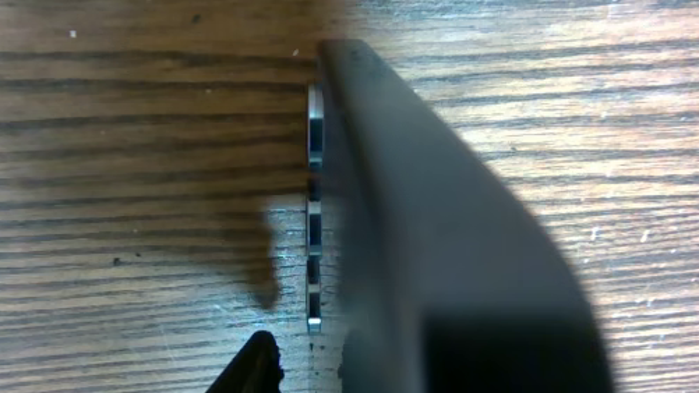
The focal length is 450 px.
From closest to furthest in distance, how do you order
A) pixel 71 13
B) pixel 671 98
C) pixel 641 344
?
pixel 71 13
pixel 671 98
pixel 641 344

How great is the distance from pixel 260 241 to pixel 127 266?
2.9 centimetres

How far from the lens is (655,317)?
0.396 feet

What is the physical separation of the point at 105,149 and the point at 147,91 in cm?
1.5

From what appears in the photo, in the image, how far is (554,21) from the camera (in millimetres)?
83

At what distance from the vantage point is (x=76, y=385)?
10.8 centimetres

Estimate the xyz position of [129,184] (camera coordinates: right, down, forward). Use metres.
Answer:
(-0.043, -0.002, 0.087)

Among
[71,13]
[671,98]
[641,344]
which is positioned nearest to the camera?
[71,13]

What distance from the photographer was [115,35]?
0.07 meters

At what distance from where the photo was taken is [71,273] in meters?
0.09

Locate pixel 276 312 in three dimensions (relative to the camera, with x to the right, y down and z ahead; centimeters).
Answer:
(-1.7, 2.7, 10.5)

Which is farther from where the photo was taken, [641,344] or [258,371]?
[641,344]

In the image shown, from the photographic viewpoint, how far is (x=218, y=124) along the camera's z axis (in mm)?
84

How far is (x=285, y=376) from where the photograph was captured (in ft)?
0.38

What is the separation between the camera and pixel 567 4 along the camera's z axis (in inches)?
3.24

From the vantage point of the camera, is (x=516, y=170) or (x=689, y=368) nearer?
(x=516, y=170)

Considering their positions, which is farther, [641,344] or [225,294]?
[641,344]

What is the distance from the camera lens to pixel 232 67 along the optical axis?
0.261ft

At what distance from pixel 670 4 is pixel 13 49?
11.6 cm

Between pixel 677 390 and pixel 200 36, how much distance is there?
158 millimetres

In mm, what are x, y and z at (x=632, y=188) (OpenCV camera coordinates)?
(62, -2, 102)

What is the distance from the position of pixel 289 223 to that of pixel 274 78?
3.0 cm

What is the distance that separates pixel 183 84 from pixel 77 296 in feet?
0.18
